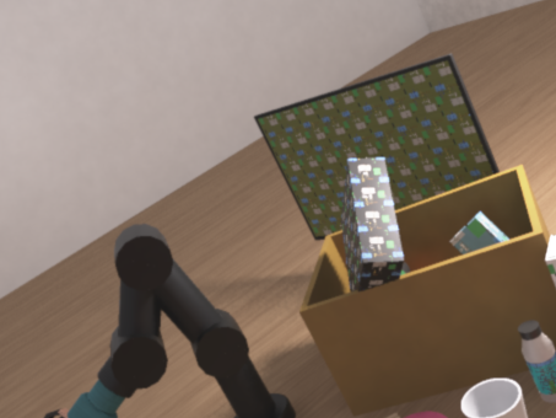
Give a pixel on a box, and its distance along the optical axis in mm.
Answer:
(370, 225), 1119 mm

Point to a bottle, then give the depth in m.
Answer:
[544, 363], 1.012 m

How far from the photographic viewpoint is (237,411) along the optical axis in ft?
4.205

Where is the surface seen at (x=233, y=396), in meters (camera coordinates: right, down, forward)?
(-0.078, 0.332, 1.265)

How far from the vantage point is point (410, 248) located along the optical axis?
140.2 cm

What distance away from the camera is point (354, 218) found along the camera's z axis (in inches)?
45.60

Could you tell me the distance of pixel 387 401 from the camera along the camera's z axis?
47.42 inches

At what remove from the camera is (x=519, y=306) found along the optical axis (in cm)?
108.7

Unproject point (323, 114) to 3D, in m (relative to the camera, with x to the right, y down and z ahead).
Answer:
(0.101, -0.208, 1.581)

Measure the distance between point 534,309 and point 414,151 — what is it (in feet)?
1.592

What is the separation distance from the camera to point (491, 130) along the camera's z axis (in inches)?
90.10

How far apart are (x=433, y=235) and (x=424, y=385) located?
321 millimetres

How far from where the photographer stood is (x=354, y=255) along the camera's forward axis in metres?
1.174

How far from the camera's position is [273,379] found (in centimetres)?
148.1

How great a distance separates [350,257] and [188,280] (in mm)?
281
